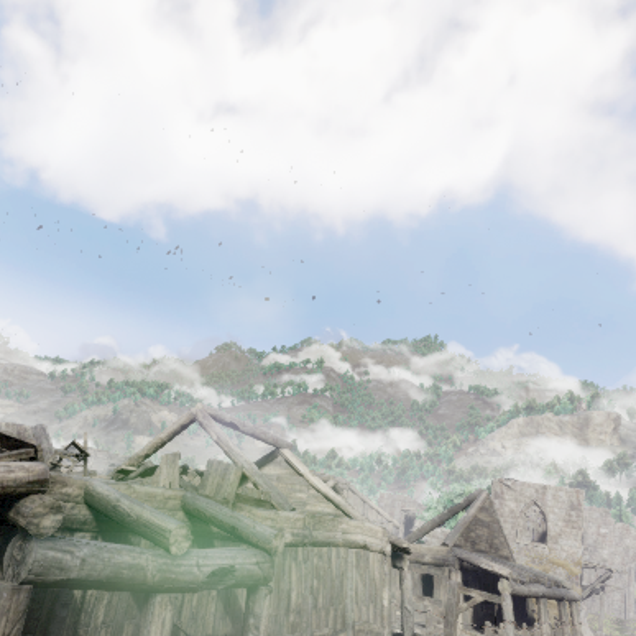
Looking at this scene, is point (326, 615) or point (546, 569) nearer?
point (326, 615)

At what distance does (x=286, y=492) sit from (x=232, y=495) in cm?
882

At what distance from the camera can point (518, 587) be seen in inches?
864

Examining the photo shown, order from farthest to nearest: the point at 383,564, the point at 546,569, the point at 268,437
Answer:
the point at 546,569 → the point at 268,437 → the point at 383,564

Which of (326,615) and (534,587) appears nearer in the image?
(326,615)

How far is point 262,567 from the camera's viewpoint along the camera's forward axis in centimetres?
840

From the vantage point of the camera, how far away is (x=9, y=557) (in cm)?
539

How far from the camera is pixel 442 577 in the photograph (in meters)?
22.6

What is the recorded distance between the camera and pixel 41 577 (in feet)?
17.3

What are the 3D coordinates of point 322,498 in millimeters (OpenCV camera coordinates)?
(79, 6765, 18865)

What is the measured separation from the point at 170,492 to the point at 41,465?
4.37 metres

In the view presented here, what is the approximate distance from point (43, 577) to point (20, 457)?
425 centimetres

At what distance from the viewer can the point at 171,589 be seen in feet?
22.3

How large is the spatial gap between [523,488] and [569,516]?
337cm

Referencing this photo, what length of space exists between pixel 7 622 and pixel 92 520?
11.0ft

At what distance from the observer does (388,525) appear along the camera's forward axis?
48.4m

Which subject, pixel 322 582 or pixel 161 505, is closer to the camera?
pixel 161 505

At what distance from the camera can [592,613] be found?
55461 mm

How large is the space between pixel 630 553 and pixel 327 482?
42375 millimetres

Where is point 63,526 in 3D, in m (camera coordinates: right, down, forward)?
(-4.13, 3.43, 7.74)

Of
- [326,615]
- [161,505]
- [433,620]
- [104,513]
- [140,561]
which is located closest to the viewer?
[140,561]

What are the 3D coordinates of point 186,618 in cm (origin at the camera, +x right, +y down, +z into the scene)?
(-261, 600, 961)

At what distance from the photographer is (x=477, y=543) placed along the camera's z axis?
25.7m
